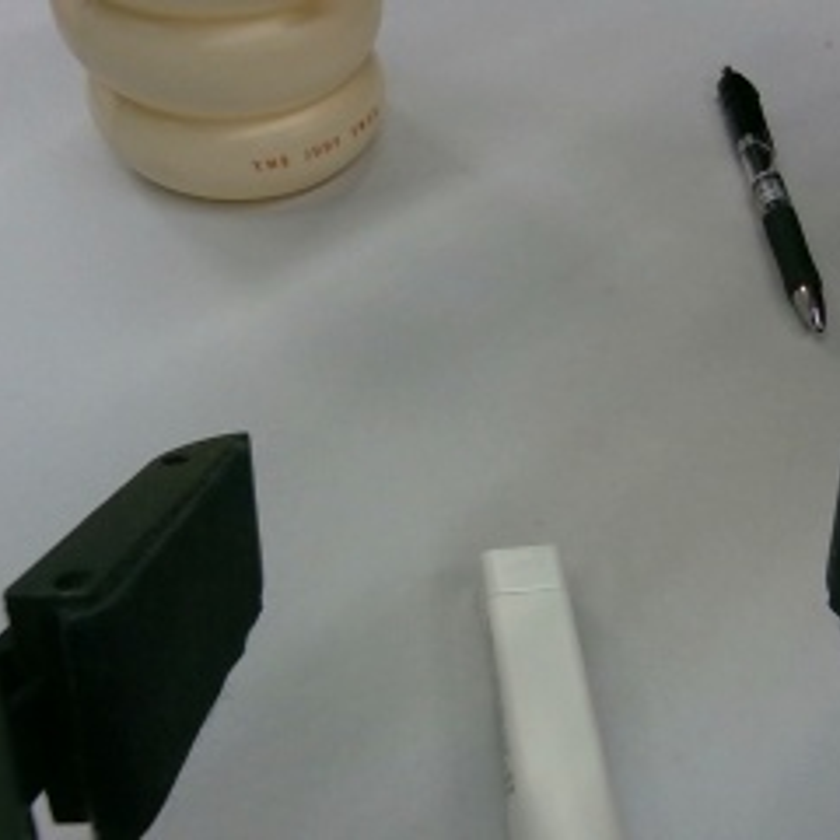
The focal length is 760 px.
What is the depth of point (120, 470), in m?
0.207
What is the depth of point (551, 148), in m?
0.304
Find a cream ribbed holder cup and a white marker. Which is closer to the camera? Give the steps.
Cream ribbed holder cup: at (236, 82), depth ≈ 22.7 cm
White marker: at (561, 806), depth ≈ 14.9 cm
Compare the depths: 14.9 < 22.7
Closer to the camera: white marker
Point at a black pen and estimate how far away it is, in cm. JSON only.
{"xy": [736, 92], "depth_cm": 32.0}
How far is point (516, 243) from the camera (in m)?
0.271
